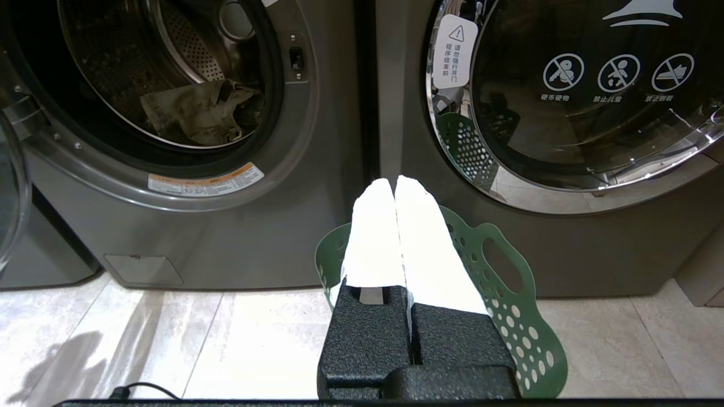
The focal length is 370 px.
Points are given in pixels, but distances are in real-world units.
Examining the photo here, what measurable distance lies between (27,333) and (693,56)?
1.450 m

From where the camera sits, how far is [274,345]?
0.847 metres

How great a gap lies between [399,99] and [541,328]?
16.44 inches

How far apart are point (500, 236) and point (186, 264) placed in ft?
2.368

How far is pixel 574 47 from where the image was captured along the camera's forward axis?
1.684ft

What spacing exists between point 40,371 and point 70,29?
74.6cm

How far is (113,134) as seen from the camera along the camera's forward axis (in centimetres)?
74.3

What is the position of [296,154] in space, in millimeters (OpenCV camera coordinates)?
(-129, -93, 701)

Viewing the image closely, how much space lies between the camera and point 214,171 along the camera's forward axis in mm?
754

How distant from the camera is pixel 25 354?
85.7 cm

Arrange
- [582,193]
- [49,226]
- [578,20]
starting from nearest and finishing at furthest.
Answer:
1. [578,20]
2. [582,193]
3. [49,226]

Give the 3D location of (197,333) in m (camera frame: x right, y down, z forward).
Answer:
(-0.403, 0.317, 0.879)

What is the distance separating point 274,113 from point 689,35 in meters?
0.635

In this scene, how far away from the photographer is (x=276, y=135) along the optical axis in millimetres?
699

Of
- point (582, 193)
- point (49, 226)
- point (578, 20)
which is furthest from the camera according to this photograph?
point (49, 226)

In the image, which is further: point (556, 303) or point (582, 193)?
point (556, 303)

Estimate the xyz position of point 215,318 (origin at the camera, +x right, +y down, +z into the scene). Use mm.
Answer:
(-368, 288, 906)

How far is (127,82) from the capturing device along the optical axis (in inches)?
31.94

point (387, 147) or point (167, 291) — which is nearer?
point (387, 147)

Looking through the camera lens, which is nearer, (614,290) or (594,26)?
(594,26)

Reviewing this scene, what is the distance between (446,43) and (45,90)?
0.695 m

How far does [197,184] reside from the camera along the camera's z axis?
30.11 inches

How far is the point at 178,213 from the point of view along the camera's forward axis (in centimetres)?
77.4
